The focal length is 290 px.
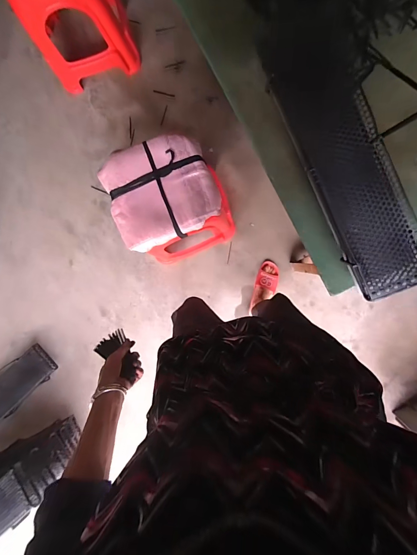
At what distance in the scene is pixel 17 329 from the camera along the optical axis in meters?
1.439

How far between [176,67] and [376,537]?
1617mm

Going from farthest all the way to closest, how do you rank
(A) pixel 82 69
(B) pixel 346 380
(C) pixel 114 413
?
1. (A) pixel 82 69
2. (C) pixel 114 413
3. (B) pixel 346 380

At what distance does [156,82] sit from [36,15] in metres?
0.508

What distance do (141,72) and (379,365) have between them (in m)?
1.742

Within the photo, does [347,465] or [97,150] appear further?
[97,150]

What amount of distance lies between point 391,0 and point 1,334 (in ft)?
6.279

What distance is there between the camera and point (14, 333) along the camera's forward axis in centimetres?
144.6

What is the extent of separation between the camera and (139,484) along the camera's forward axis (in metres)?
0.238

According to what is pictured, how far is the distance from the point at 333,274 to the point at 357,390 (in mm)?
385

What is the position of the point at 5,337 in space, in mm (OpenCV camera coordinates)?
(-958, 271, 1438)

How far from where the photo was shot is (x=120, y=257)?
134.2cm

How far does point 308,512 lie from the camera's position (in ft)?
0.626

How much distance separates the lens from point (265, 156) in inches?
28.80

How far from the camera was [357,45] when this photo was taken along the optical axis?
2.280 feet

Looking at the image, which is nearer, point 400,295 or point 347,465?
point 347,465

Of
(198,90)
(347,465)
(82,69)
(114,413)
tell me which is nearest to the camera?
(347,465)

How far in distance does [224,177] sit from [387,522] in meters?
1.265

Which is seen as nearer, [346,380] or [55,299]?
[346,380]

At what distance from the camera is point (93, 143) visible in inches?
52.67

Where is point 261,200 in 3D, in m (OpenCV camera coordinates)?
(0.234, -0.347, 1.261)

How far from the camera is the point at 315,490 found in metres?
0.206

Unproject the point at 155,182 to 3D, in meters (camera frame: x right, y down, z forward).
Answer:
(-0.159, -0.289, 0.857)
